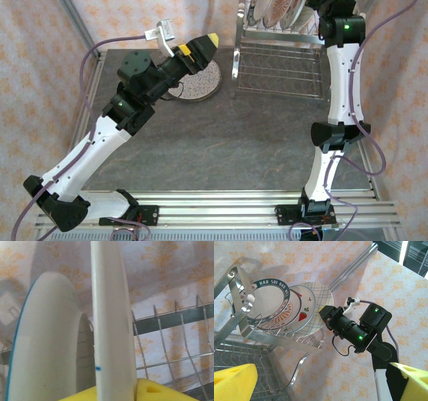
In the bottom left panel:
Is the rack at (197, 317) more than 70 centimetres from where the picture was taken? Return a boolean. False
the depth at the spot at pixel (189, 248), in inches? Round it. About 13 inches
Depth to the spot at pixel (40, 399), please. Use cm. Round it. About 10 centimetres
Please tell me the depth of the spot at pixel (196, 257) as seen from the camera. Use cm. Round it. About 34 centimetres
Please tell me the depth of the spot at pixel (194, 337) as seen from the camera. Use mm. About 455 millimetres
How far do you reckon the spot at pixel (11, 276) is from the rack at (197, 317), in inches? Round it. About 10 inches
